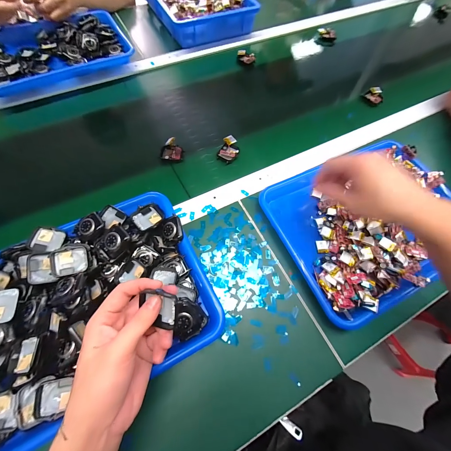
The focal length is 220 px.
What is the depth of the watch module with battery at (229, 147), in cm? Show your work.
Edges: (233, 136), (222, 161)
Actual span ≈ 5.5 cm
Span in the image = √((233 - 222)² + (161 - 136)²) = 27 px
Distance from the camera = focal length · actual span / span in the image = 220 · 5.5 / 27 = 44.8 cm
